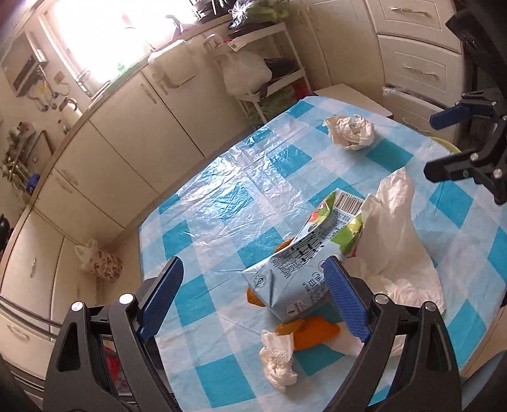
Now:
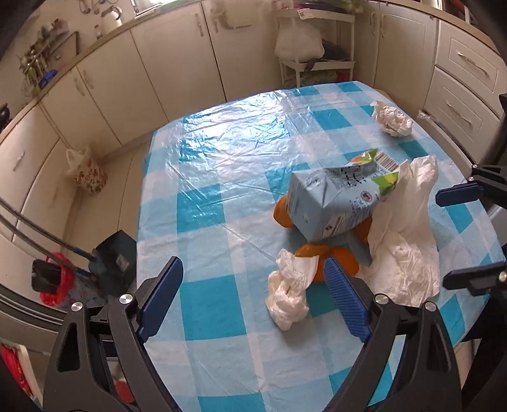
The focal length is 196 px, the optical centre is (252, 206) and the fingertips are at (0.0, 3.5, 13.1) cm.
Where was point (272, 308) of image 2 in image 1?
[268, 377]
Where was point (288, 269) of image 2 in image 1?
[268, 349]
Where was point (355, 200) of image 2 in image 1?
[311, 278]
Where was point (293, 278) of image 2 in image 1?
[274, 356]
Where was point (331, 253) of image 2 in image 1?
[306, 324]
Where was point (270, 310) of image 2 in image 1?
[268, 378]
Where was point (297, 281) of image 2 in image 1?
[278, 358]
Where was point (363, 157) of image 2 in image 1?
[321, 210]
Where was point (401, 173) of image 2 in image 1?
[365, 213]
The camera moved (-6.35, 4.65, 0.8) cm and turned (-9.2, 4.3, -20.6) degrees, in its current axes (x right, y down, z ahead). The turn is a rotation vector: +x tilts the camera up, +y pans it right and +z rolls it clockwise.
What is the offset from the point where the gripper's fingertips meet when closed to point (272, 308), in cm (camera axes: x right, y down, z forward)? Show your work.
Same point in image 1: (268, 377)
Lens distortion: too large to triangulate
Depth by eye: about 13.7 cm
Right of the camera: about 1.6 cm
Down from the camera: about 8.0 cm
From the fingertips = (right, down, depth) - fingertips = (1.6, 8.0, 13.7) - (0.0, 3.5, 13.1) = (1.6, 4.5, 0.6) cm
Would the fingertips close on that exact spot? no
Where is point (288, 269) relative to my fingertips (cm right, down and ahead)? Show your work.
Same point in image 1: (268, 349)
Lens distortion: too large to triangulate
Depth by eye: about 14.1 cm
Right of the camera: about 2.7 cm
Down from the camera: about 4.8 cm
From the fingertips = (right, down, depth) - fingertips = (2.7, 4.8, 14.1) - (0.0, 3.5, 13.1) = (2.7, 1.3, 1.0) cm
Would the fingertips close on that exact spot? maybe
